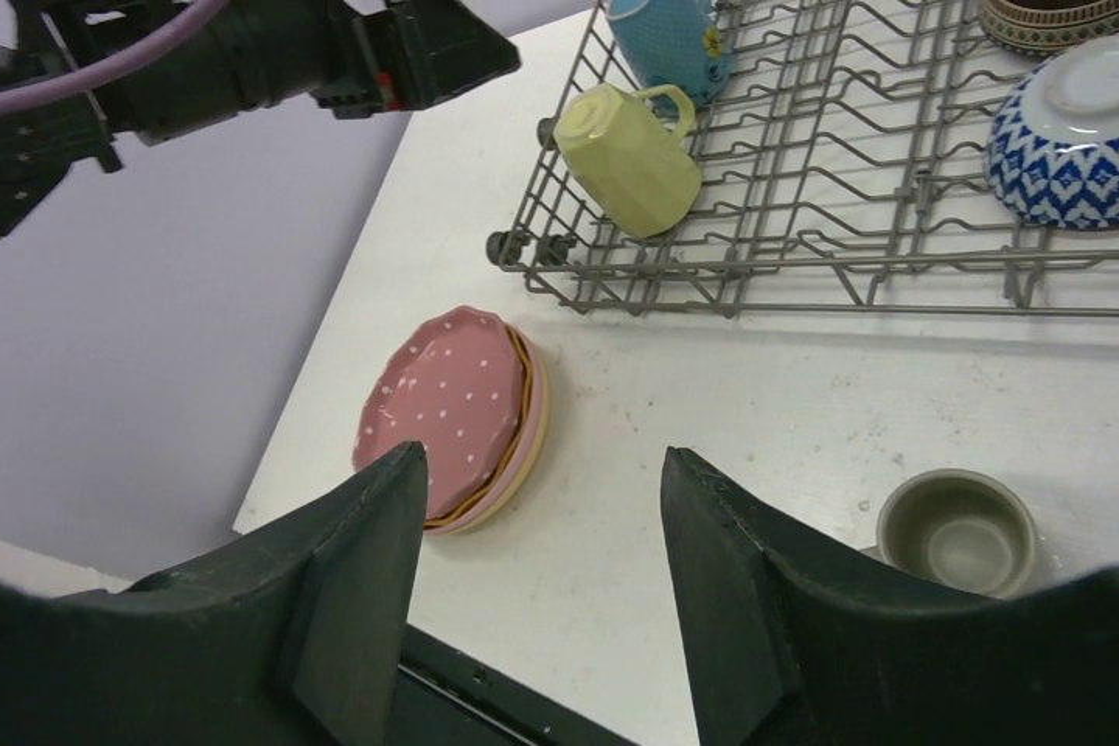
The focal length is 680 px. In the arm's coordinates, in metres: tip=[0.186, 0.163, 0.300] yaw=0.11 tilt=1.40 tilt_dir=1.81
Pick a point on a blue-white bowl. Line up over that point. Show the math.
Blue-white bowl: at (1101, 154)
Spot straight below the gripper: (879, 616)
Gap right in the picture: about 0.165 m
Gap up in the picture: about 0.209 m
Picture right, in the arm's axes = (cos(yaw), sin(yaw)) = (cos(0.11), sin(0.11)) = (0.994, 0.110)
Picture up, in the arm's axes = (-sin(yaw), cos(yaw)) = (-0.110, 0.994)
Move = gap right * picture right + gap up * picture up = 0.165 * (0.994, 0.110) + 0.209 * (-0.110, 0.994) = (0.141, 0.226) m
Target = tip + move = (0.186, 0.163) + (0.141, 0.226) = (0.327, 0.389) m
Distance to move = sqrt(0.141^2 + 0.226^2) = 0.266 m
Lined up before moving (within 0.02 m)? 0.266 >= 0.02, so no
